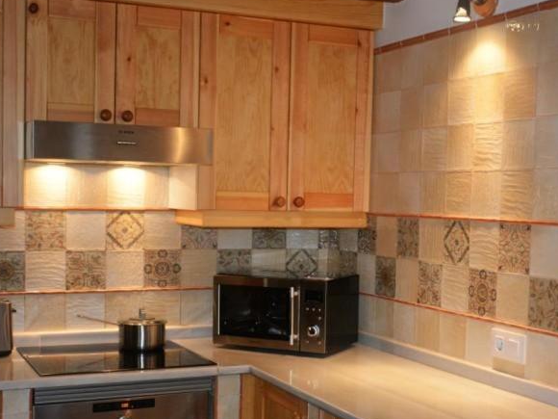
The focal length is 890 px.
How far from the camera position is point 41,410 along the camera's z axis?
284cm

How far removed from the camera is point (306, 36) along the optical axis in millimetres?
3493

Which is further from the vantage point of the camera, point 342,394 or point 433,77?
point 433,77

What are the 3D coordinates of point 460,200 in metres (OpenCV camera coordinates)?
(0.63, -0.03, 3.07)

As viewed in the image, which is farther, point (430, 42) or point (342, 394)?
point (430, 42)

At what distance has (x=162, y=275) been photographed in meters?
3.61

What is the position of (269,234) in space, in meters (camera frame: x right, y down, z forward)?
(-0.04, 0.11, 3.78)

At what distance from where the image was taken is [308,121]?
3516 millimetres

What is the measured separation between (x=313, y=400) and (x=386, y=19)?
1612 millimetres

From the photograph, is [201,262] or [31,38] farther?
[201,262]

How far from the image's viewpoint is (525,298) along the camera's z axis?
276 cm

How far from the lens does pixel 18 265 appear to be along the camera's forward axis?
11.1 feet

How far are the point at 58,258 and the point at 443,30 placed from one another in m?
1.68

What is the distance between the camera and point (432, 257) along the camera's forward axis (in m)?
3.21

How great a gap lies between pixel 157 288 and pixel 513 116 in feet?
5.20

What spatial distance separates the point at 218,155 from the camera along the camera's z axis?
3.37 metres

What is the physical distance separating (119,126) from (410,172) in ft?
3.56

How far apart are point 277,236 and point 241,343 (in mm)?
572

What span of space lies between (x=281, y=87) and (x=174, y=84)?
0.43 m

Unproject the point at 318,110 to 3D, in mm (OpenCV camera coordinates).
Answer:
(158, -391, 3535)

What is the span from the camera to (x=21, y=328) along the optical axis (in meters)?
3.40
